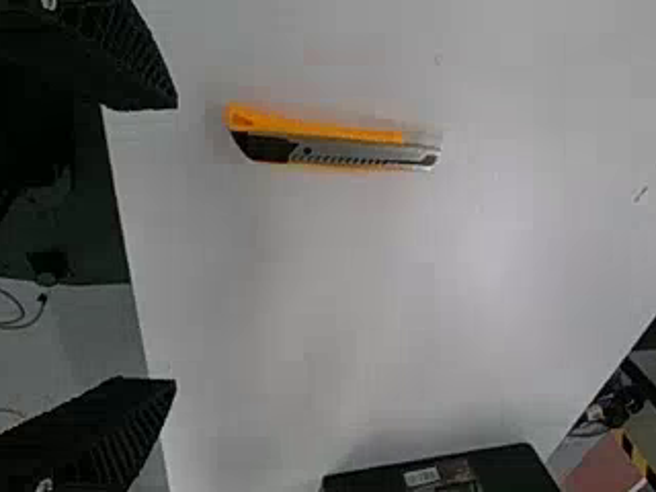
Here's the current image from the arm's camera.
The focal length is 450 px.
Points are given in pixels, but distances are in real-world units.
What's the spatial distance between the point at x=195, y=249 and the point at x=376, y=380? -> 26.5 centimeters.
Let me know the depth of the point at x=376, y=380. -> 50.2 centimeters.
What depth would a depth sensor at the camera report for the point at x=447, y=312? -> 45.6 centimeters.
So how far away from us is the point at x=648, y=372 in this picture? -> 225.1 centimeters.
I'm trying to figure out how much farther back the point at x=429, y=452 is than the point at x=285, y=177. Any idea? -> 30.5 centimeters.
